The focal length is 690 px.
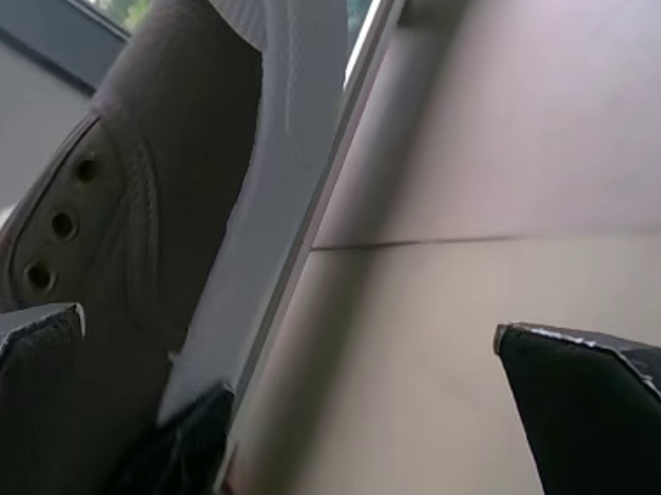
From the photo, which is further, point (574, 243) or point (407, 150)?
point (407, 150)

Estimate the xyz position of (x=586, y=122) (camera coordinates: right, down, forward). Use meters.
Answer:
(0.110, -0.053, 0.321)

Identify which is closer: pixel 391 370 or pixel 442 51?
pixel 391 370

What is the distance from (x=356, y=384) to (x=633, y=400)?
11.22 inches

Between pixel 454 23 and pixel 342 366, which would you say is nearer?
pixel 342 366

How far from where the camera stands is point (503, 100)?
382mm

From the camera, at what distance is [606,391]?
81mm

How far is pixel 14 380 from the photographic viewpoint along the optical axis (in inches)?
2.76

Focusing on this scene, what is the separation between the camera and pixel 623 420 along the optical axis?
0.257 ft

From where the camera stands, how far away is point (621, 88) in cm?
31.5

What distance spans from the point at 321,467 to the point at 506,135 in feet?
0.622

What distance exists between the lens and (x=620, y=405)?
0.079 meters

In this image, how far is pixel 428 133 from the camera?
1.399 ft

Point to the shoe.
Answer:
[163, 176]

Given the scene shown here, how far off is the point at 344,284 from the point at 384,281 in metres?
0.037

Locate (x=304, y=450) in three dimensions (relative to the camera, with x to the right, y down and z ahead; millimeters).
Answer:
(-13, 108, 362)

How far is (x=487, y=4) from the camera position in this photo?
441mm

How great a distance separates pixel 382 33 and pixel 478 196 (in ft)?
0.391
